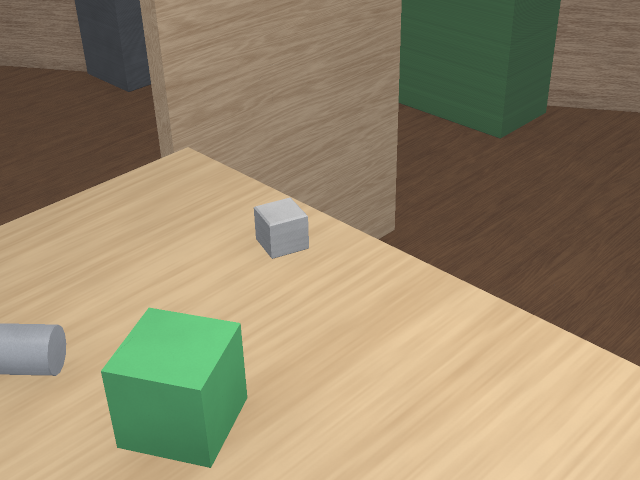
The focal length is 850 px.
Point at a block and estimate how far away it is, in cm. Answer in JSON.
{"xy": [176, 386], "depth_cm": 37.2}
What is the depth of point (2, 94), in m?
2.77
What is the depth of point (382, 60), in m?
1.75
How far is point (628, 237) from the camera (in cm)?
197.1
